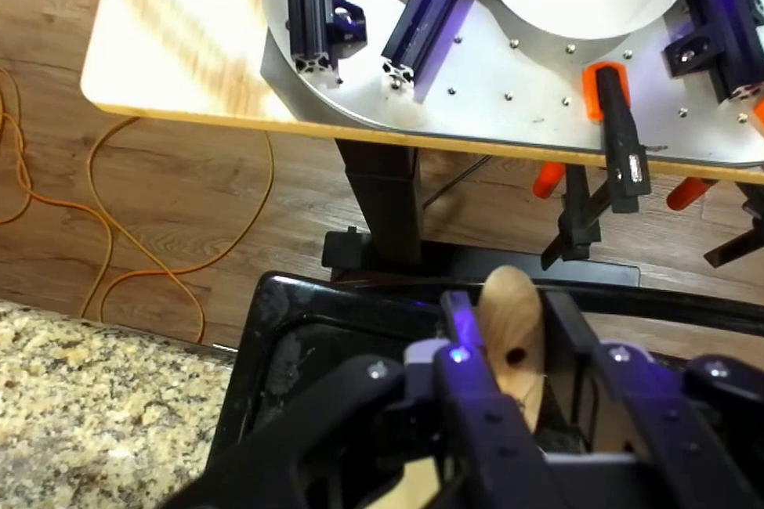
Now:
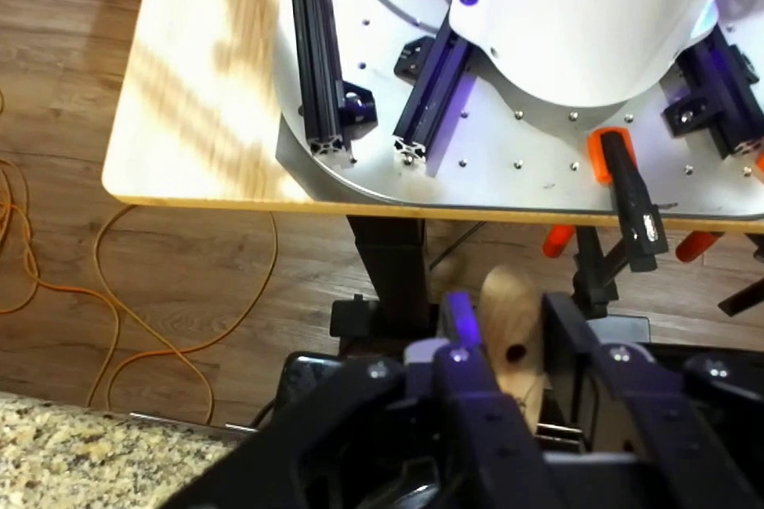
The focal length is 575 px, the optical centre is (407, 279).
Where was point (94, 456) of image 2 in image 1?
[72, 361]
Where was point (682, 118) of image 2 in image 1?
[683, 58]
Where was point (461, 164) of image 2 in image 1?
[450, 91]
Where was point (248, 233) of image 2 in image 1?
[244, 158]
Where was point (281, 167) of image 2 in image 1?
[265, 84]
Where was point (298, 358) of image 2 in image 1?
[273, 277]
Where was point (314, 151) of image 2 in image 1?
[299, 68]
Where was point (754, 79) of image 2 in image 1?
[763, 20]
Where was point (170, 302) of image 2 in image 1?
[163, 223]
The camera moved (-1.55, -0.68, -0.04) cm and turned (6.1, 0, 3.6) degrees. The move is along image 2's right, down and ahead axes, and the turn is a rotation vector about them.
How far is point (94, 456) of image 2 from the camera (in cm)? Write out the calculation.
Match in image 1: (72, 361)
Lens distortion: small
With the camera's turn undone = (72, 361) rotated by (-6.1, 0, -3.6) degrees = (72, 446)
Shift in x = 72 - 94 = -22 px
Pixels from centre = 72 - 407 = -335 px
Depth = (focal length × move right - pixels from centre × move ahead) / shift = (575 × (-1.55) - (-335) × (-0.04)) / (-22) = (-891.25 - 13.4) / (-22) = -904.65 / (-22) = 41.1 cm
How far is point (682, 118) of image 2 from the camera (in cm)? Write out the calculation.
Match in image 1: (683, 58)
Lens distortion: small
With the camera's turn undone = (683, 58) rotated by (-6.1, 0, -3.6) degrees = (661, 110)
Shift in x = 661 - 682 = -21 px
Pixels from centre = 661 - 407 = 254 px
Depth = (focal length × move right - pixels from centre × move ahead) / shift = (575 × (-1.55) - 254 × (-0.04)) / (-21) = (-891.25 - (-10.16)) / (-21) = -881.09 / (-21) = 42.0 cm
